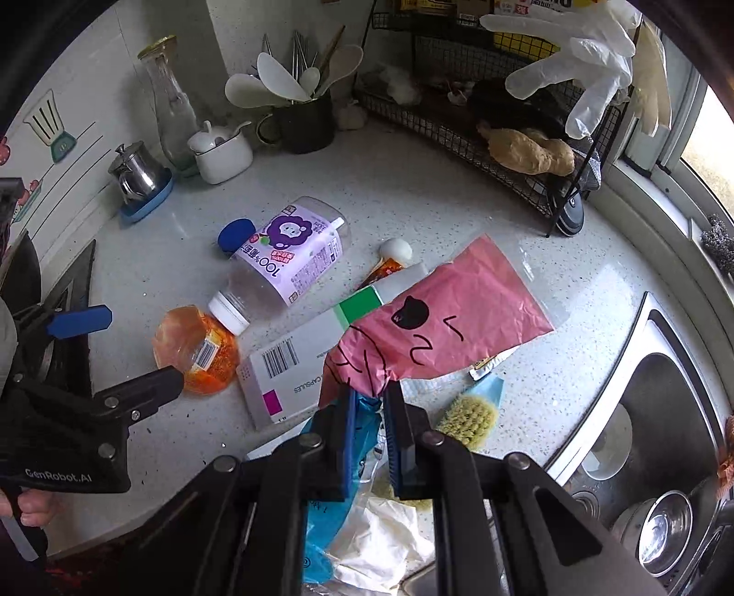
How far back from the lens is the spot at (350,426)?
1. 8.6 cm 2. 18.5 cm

1.

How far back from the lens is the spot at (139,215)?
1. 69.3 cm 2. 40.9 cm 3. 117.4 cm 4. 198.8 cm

2.

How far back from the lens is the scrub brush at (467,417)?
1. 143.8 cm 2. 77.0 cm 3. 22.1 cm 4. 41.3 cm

3.

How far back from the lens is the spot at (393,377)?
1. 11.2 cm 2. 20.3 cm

1.

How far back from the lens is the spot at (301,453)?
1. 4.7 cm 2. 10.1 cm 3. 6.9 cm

3.

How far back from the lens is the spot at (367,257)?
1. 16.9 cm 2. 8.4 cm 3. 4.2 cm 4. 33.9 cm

4.

